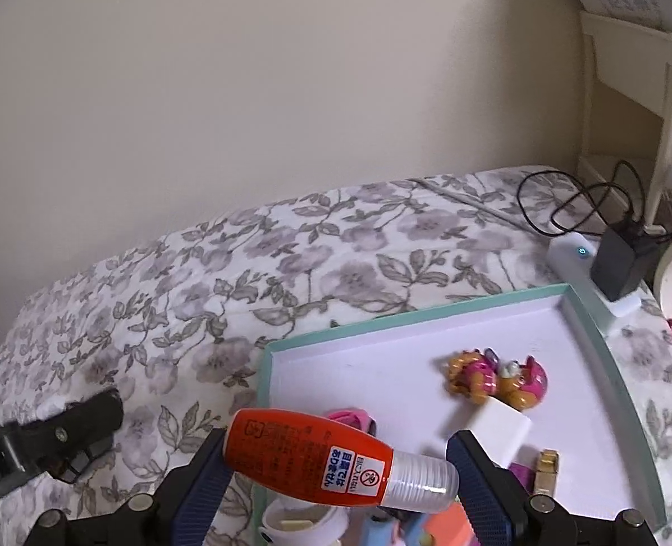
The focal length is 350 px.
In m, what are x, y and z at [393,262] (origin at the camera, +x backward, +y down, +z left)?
(-0.376, -0.012, -0.063)

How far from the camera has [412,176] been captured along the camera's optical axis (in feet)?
1.761

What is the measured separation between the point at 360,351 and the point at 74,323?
53.5cm

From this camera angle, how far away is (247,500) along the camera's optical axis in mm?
226

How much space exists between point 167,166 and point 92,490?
1.642 feet

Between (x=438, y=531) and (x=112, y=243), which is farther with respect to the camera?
(x=112, y=243)

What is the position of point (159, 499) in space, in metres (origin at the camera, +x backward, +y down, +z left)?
(-0.066, 0.055, 0.046)

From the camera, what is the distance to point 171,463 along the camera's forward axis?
26.3 centimetres

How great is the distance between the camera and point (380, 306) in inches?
13.19

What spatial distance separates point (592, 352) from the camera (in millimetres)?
234

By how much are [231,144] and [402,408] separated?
1.508ft

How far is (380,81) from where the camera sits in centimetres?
45.1

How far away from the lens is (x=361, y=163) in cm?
52.8

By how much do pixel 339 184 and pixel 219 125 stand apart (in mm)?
217

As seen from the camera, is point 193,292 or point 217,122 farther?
point 217,122

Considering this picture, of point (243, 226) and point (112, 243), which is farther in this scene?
point (112, 243)

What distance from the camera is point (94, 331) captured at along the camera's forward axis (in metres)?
0.456

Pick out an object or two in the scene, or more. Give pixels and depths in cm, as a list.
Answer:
- black adapter (612, 268): 23.3 cm
- red bottle (309, 464): 8.9 cm
- white block (497, 431): 19.6 cm
- floral bedspread (275, 259): 43.9 cm
